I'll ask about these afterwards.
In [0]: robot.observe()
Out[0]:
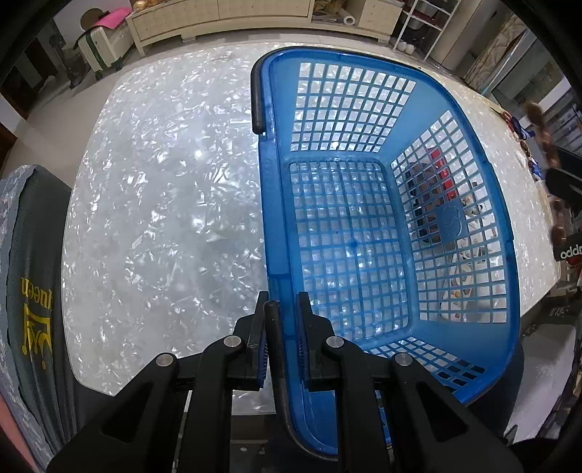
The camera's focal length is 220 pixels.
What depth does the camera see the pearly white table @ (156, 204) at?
23.3cm
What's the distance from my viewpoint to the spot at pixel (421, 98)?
15.6cm
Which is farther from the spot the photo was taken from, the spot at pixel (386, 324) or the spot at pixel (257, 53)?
the spot at pixel (257, 53)
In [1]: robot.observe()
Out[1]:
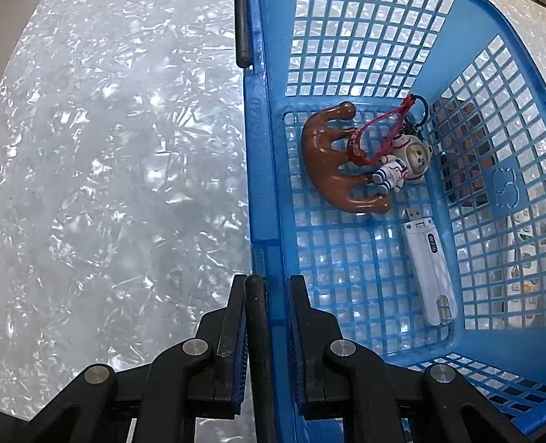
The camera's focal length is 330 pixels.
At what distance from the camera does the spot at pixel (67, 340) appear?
21.2cm
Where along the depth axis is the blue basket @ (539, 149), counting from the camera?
15.2cm
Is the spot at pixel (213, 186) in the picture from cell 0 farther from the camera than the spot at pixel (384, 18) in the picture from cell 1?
yep
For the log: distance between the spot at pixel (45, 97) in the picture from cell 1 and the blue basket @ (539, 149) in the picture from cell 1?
43.9cm
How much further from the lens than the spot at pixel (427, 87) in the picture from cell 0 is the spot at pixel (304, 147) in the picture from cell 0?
9.5cm
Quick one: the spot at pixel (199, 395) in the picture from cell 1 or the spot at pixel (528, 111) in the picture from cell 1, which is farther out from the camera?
the spot at pixel (528, 111) in the picture from cell 1
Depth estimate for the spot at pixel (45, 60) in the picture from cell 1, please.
27.8cm
